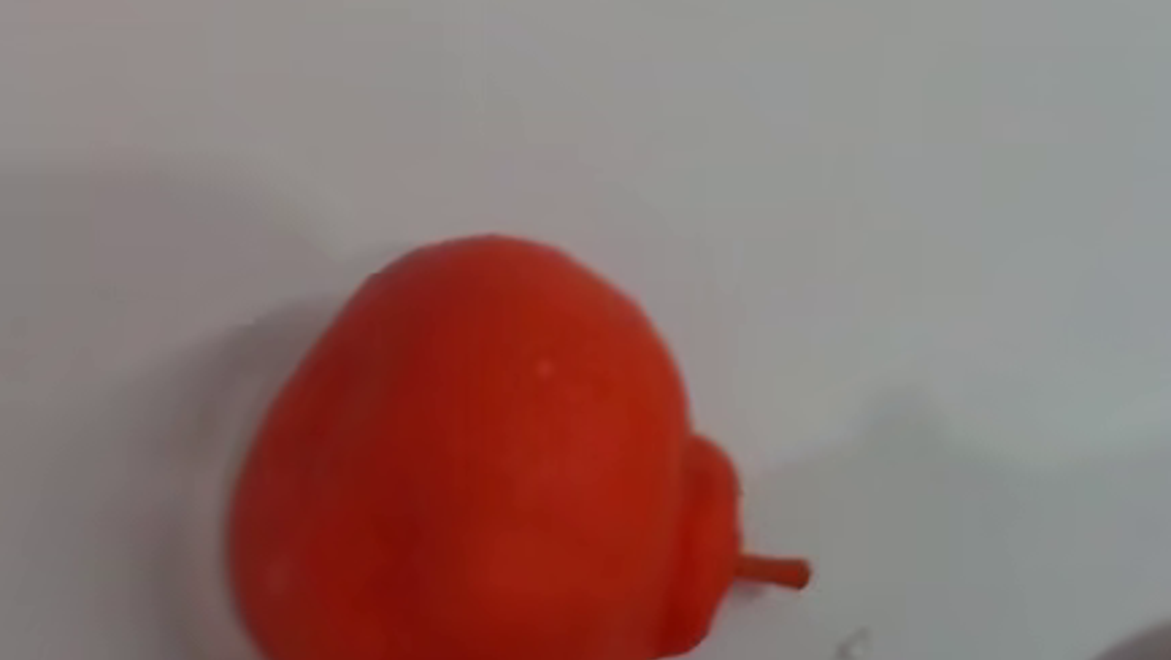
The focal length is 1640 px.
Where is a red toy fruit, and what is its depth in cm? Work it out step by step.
Position in the image: (482, 515)
Opposite edges: (257, 643), (678, 373)
Size in pixels = √((678 - 257)² + (643 - 373)²) = 500 px
True size ≈ 8.0 cm
Distance from the camera = focal length · true size / size in pixels = 1640 · 8.0 / 500 = 26.2 cm
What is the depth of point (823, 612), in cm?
32.0
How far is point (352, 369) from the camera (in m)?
0.258
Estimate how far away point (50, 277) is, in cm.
28.8
